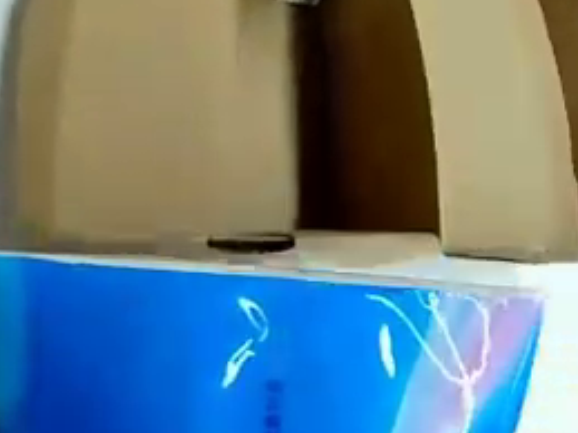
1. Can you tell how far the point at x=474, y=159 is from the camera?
19.7 centimetres
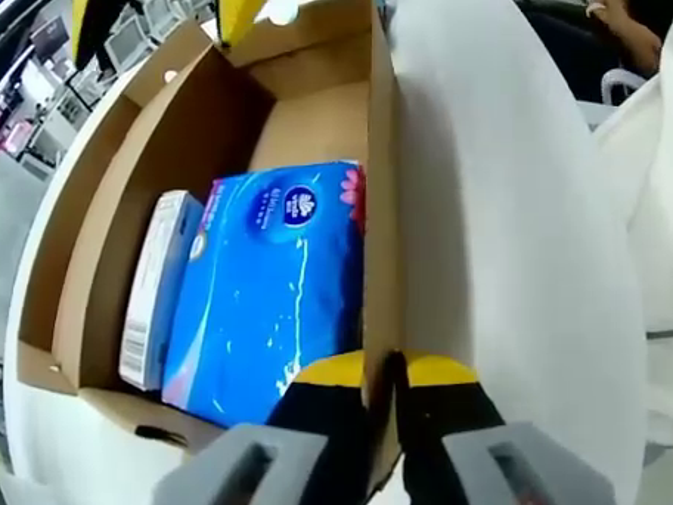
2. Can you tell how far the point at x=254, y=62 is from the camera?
24.4 centimetres
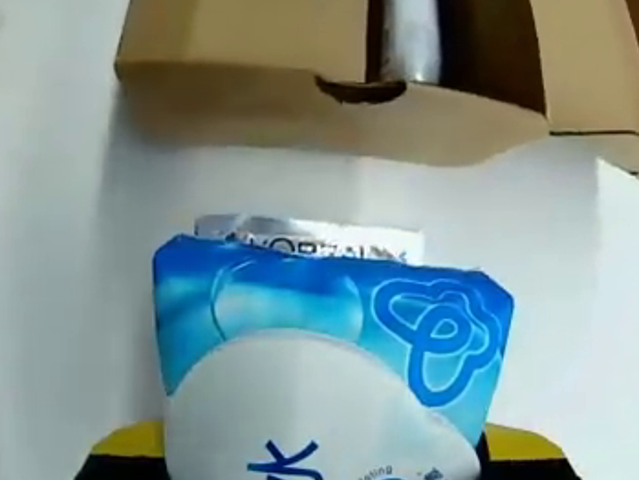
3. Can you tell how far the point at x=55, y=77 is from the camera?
17.6 centimetres
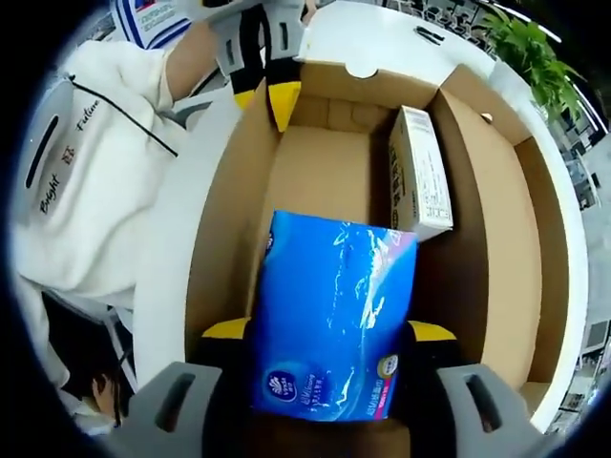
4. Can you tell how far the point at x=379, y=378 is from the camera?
9.3 centimetres
